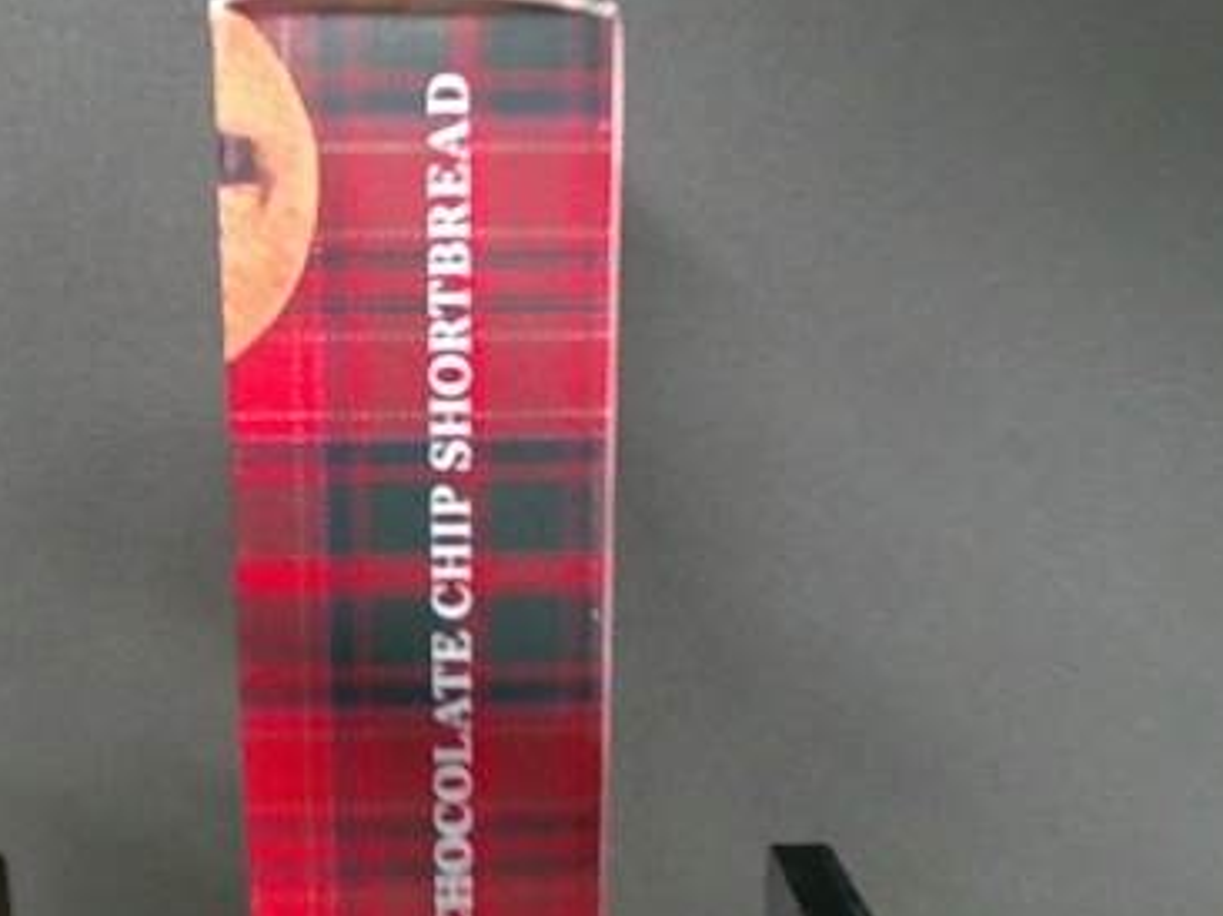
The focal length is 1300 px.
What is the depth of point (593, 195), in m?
0.128
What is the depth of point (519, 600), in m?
0.137
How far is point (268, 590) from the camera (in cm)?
13.5
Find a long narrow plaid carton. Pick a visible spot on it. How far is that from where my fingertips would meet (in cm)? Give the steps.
Where the fingertips would meet: at (377, 854), depth: about 16.3 cm
Long narrow plaid carton: at (416, 590), depth: about 13.6 cm
Forward = object depth - fingertip depth = 13.6 - 16.3 = -2.7 cm
Right of the fingertips: about 0.6 cm
Down from the fingertips: about -3.7 cm
Distance = sqrt(forward^2 + right^2 + down^2) = sqrt((-2.7)^2 + 0.6^2 + (-3.7)^2) = 4.6 cm
